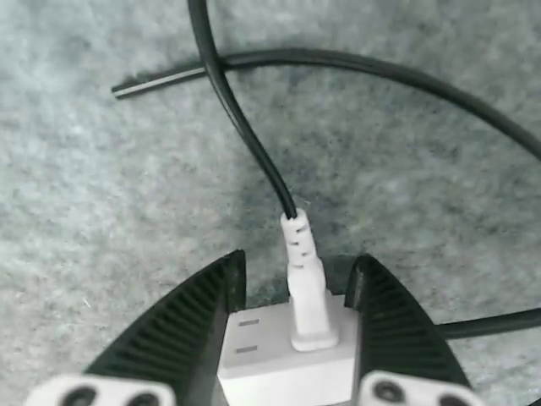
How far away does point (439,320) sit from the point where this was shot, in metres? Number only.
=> 0.137
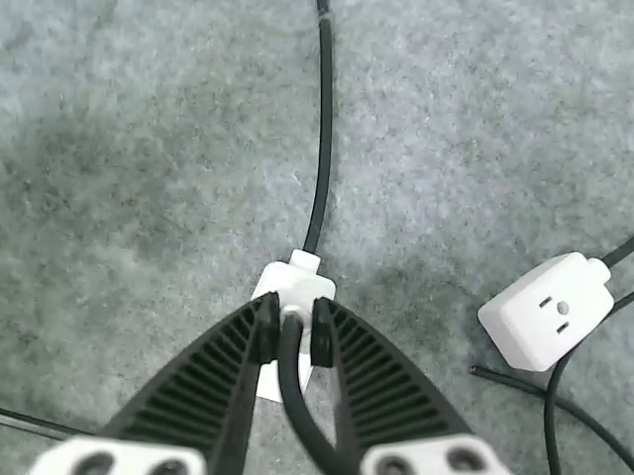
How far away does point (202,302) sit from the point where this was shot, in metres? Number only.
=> 0.185
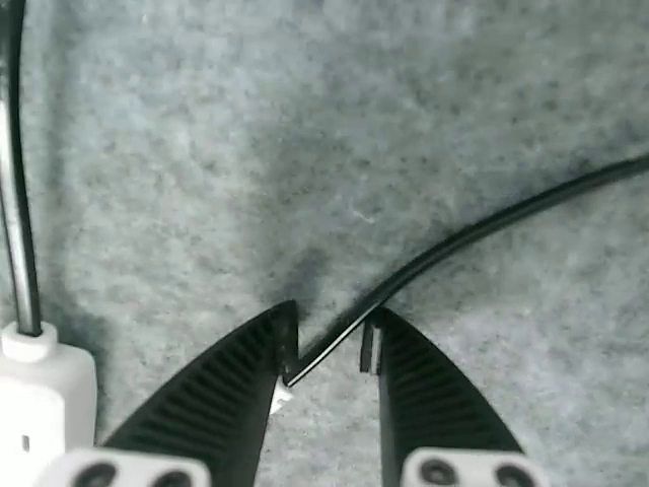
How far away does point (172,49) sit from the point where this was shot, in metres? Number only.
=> 0.093
